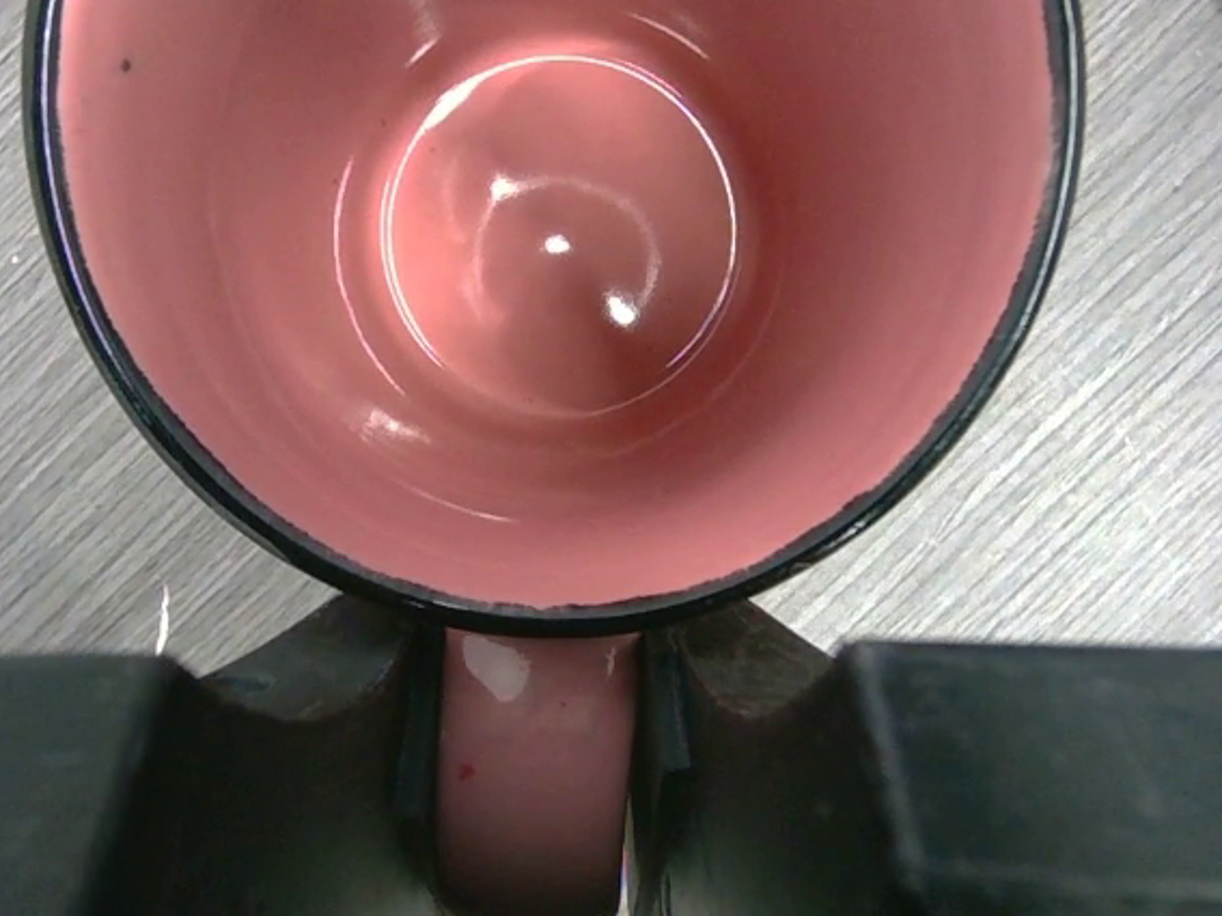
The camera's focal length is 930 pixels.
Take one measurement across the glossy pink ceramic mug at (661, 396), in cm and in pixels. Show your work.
Physical span ≈ 7.3 cm
Edges: (119, 396), (986, 396)
Apparent span = 986 − 119 = 867 px
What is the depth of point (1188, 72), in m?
0.20
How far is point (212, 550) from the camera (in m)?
0.21
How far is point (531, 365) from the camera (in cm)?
12.8
